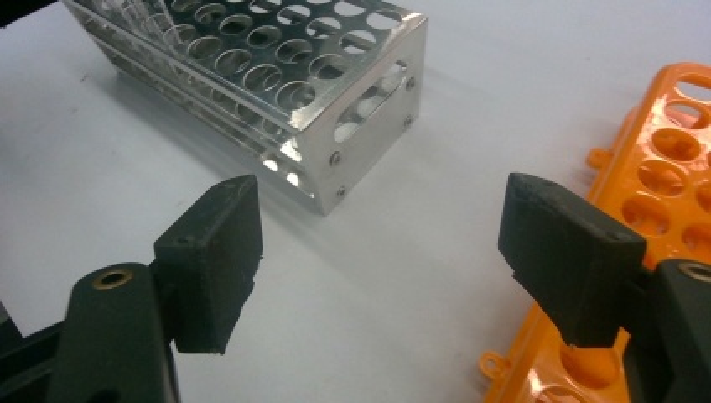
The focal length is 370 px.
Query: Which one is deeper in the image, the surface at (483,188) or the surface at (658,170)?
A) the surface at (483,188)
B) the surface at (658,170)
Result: A)
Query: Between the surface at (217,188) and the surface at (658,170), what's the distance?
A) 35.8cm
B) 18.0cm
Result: B)
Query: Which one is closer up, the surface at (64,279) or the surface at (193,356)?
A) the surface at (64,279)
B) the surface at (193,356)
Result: B)
